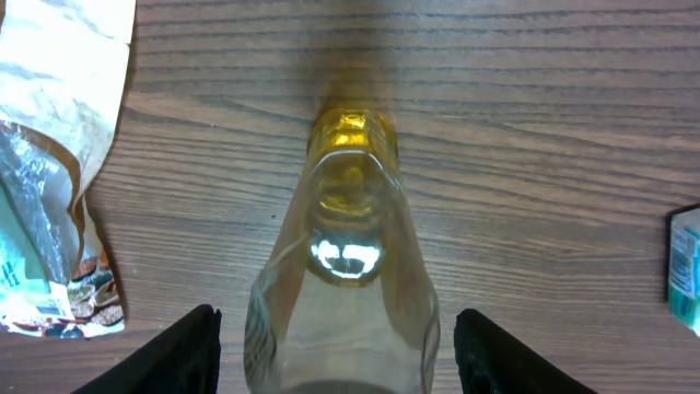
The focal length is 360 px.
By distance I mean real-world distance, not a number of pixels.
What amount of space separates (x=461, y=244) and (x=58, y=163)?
8.52 inches

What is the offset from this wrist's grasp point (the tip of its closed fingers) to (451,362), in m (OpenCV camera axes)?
(0.077, 0.089, 0.166)

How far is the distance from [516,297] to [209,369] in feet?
0.669

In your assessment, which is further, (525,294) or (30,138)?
(525,294)

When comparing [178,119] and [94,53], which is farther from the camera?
[178,119]

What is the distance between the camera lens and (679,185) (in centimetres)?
19.0

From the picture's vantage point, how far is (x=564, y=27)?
15.8 cm

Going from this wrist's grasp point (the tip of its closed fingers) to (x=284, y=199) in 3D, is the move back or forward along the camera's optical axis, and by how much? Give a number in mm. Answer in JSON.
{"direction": "forward", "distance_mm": 109}

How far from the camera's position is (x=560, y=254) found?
0.213m

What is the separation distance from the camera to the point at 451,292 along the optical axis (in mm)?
230

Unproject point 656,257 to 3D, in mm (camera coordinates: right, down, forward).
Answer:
(186, 38, 211)

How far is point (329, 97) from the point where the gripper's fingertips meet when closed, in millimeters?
117

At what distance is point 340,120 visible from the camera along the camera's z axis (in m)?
0.174

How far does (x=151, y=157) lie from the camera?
0.195 meters

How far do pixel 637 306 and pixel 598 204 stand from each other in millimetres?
89

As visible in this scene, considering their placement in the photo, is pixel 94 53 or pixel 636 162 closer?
pixel 94 53

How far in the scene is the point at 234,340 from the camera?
260 millimetres

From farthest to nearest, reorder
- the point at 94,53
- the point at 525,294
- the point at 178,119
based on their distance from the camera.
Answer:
1. the point at 525,294
2. the point at 178,119
3. the point at 94,53

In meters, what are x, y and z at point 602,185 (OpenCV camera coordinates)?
(0.139, -0.005, 0.192)

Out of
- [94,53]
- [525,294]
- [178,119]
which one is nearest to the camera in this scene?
[94,53]

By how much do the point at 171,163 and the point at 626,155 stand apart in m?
0.244

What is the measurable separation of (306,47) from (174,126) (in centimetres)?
8.2

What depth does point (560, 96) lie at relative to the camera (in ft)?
0.563

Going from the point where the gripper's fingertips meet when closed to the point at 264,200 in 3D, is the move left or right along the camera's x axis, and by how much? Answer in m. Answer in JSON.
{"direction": "left", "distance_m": 0.047}

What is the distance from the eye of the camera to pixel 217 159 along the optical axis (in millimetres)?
194

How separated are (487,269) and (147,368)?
0.661 feet

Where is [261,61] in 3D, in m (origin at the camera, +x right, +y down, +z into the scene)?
(-0.041, -0.064, 0.170)
